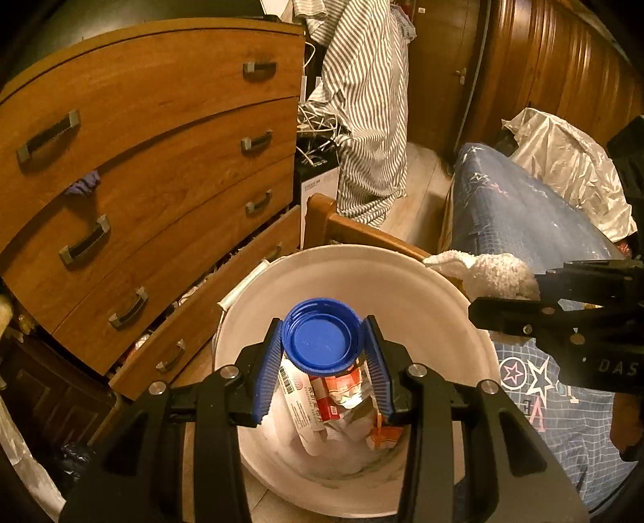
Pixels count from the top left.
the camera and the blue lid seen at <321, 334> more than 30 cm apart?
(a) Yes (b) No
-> b
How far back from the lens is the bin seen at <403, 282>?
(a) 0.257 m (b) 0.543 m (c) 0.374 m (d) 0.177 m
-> a
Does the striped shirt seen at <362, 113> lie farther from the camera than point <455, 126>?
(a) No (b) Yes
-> a
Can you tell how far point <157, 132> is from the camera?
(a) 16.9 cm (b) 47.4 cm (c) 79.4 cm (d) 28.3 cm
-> d
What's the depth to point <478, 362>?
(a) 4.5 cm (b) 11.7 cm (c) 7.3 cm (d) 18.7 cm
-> d
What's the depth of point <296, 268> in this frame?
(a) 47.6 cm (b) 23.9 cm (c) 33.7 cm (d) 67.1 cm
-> b
